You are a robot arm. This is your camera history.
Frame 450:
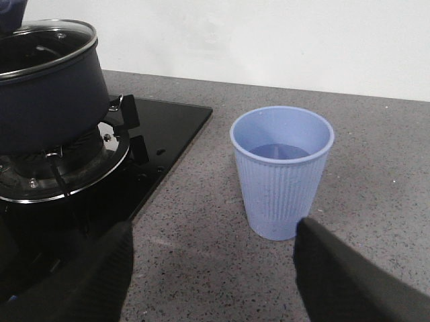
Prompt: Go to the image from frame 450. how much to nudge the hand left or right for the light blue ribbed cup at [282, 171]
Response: That's 4.9 centimetres to the right.

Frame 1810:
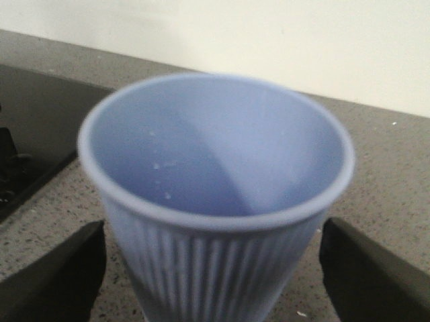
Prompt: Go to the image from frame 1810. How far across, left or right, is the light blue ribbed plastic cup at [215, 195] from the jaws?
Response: 0.1 centimetres to the left, approximately.

